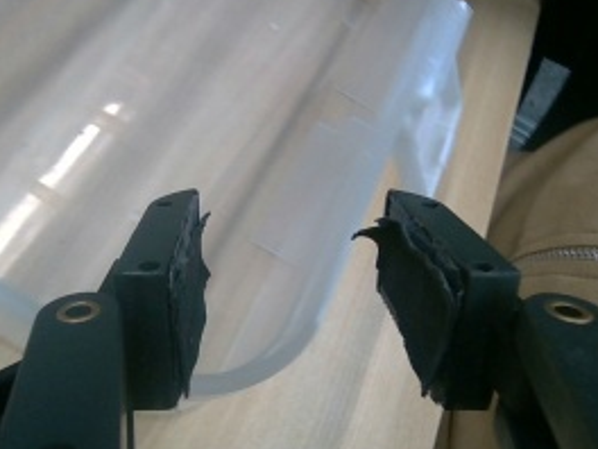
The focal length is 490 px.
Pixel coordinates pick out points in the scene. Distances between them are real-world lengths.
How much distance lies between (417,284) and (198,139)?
0.187 m

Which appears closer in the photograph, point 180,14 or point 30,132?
point 30,132

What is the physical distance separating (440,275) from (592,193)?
0.214m

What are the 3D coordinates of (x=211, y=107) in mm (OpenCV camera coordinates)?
(-48, -64, 269)

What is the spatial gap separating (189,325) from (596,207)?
234 millimetres

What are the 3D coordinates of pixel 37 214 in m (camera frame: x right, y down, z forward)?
(-0.118, -0.005, 0.211)

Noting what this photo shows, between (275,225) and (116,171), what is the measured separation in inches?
3.25

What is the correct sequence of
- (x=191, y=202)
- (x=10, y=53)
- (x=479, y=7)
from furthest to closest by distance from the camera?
(x=479, y=7)
(x=10, y=53)
(x=191, y=202)

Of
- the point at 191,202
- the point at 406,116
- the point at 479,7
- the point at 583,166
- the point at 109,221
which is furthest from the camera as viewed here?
the point at 479,7

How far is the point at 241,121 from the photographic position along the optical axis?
0.891ft

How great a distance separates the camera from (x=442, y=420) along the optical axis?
0.242 metres

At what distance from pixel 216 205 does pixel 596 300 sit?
177 millimetres

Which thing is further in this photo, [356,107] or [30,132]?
[356,107]

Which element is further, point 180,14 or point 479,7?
point 479,7

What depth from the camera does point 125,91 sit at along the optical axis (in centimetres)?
25.6

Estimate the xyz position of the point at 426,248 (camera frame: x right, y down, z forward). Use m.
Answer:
(0.023, 0.004, 0.093)

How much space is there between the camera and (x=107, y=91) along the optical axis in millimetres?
252

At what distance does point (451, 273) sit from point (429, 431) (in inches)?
6.68

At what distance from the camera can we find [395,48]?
1.122 ft

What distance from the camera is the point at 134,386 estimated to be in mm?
81

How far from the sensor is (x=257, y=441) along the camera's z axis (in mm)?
200

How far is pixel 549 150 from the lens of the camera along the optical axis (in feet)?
1.182

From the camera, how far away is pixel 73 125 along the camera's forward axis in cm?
23.7
